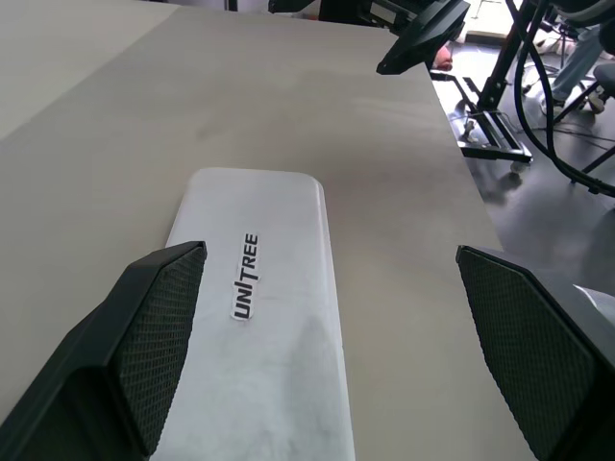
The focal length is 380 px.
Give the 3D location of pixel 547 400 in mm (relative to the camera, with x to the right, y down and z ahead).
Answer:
(42, 30, 66)

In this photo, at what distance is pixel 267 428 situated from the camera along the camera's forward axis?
0.144 meters

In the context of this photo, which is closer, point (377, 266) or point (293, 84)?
point (377, 266)

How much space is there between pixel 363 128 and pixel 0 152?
1.020 feet

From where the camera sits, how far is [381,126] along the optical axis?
1.273ft

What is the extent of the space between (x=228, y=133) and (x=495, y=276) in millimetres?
301

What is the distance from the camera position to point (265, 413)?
0.488 feet

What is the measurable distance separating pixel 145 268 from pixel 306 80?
42.9 centimetres

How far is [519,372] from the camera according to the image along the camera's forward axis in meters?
0.074

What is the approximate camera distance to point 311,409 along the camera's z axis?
0.490 ft

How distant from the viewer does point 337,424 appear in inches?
5.72

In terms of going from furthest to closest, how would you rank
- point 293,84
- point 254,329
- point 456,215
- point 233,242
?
1. point 293,84
2. point 456,215
3. point 233,242
4. point 254,329

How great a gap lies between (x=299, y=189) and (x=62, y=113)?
0.802ft

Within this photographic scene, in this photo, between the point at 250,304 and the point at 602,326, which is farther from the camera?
the point at 250,304

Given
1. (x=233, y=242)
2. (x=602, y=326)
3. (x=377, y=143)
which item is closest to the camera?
(x=602, y=326)

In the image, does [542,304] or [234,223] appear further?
[234,223]

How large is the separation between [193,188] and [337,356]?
150mm

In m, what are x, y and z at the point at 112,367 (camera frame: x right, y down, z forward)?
(-0.029, 0.020, 0.056)

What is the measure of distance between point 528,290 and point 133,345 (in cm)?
7.2

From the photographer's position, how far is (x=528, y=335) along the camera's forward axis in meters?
0.072

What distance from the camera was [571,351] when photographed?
0.200ft

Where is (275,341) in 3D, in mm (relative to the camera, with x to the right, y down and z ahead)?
(-15, 50, 175)

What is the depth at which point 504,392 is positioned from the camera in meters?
0.079
